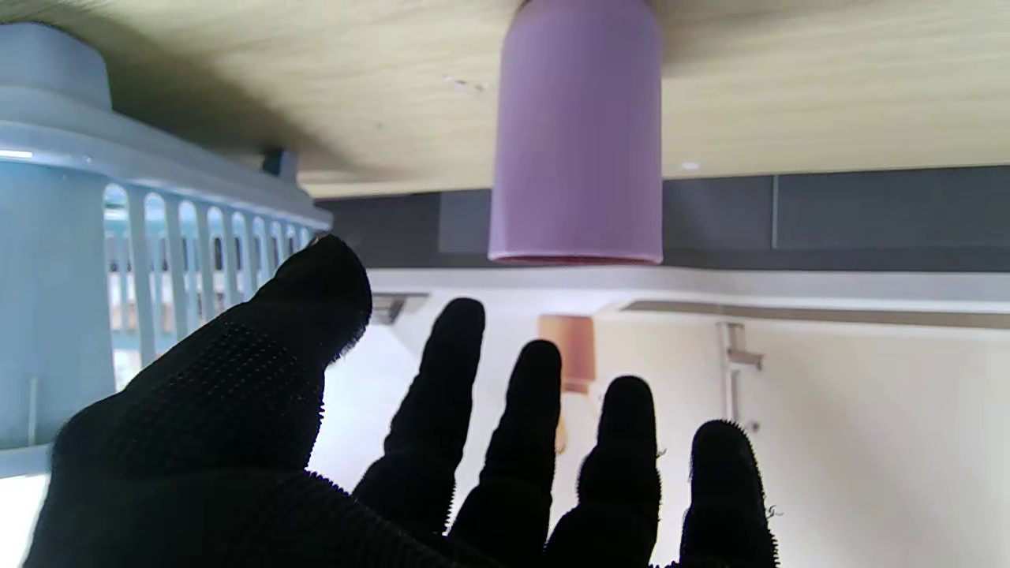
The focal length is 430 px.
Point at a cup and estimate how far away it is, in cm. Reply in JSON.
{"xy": [575, 133], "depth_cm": 14.5}
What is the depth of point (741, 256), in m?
0.429
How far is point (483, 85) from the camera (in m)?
0.244
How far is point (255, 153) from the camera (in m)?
0.385
